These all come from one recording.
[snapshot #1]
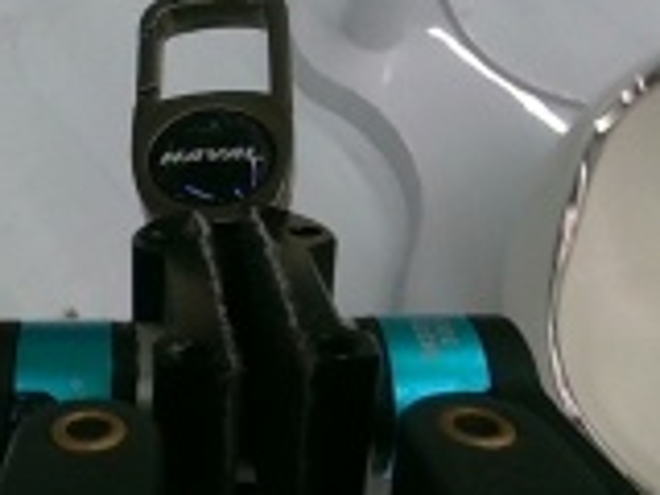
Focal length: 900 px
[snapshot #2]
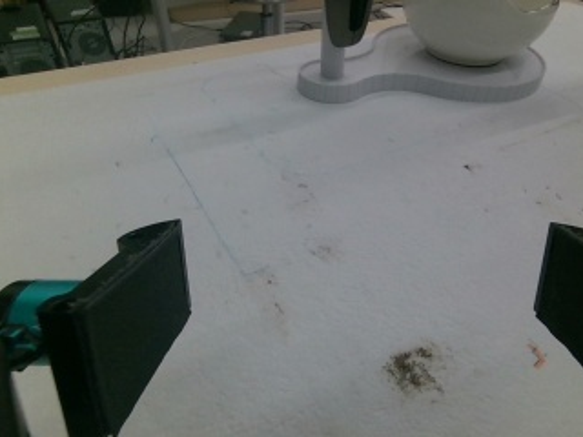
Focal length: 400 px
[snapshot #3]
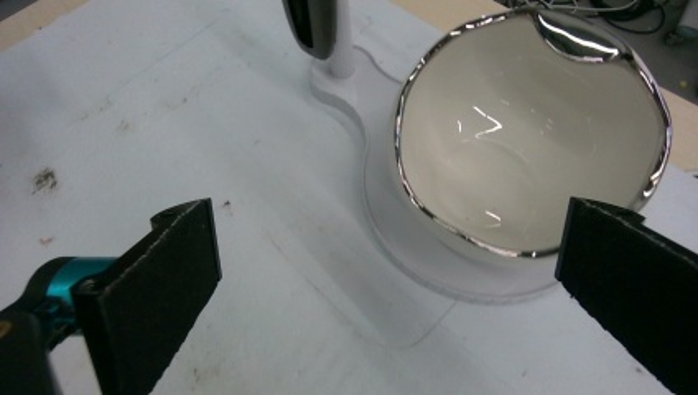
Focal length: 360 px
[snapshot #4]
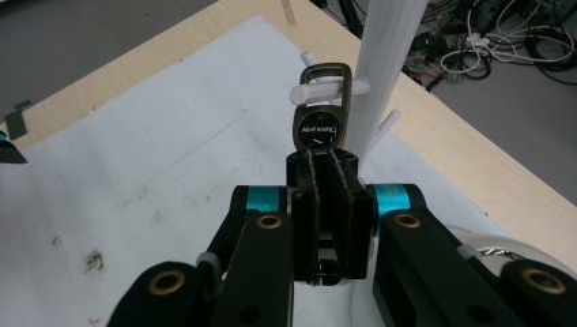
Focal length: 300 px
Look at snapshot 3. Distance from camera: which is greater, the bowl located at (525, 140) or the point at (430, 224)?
the bowl located at (525, 140)

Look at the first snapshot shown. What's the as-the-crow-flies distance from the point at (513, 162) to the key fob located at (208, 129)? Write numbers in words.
seventeen centimetres

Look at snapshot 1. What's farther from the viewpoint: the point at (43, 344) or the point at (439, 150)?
the point at (439, 150)

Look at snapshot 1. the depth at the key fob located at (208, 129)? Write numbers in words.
fifteen centimetres

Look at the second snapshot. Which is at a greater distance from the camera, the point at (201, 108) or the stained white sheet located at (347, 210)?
the point at (201, 108)

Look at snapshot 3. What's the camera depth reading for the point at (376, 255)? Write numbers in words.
twenty-four centimetres

